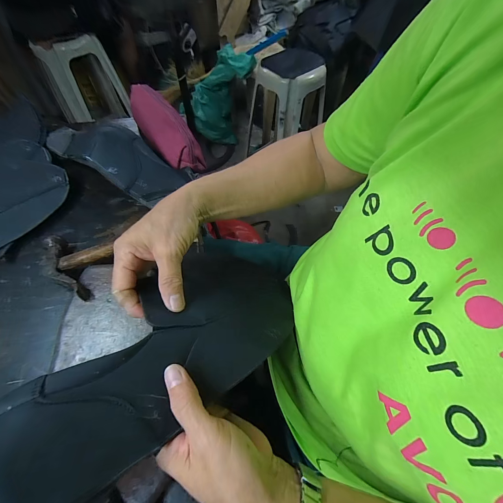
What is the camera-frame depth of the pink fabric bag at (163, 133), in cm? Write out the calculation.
Edges: (130, 88), (206, 168)
True size parallel to the image plane ≈ 19.8 cm
Size in the image = √((206 − 130)² + (168 − 88)²) = 110 px
Focal length ≈ 250 px
Depth = focal length × true size ÷ size in the image = 250 × 19.8 ÷ 110 = 45.0 cm
